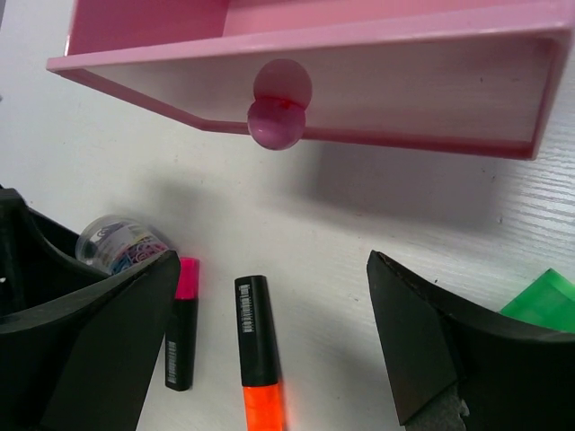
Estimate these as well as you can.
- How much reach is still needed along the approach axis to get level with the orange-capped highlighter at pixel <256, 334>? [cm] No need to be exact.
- 1 centimetre
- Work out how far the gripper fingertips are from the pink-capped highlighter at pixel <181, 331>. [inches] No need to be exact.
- 7 inches
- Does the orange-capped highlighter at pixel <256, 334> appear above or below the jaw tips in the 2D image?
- below
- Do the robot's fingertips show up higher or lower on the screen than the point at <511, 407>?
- higher
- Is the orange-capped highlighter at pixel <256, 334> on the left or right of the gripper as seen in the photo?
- left
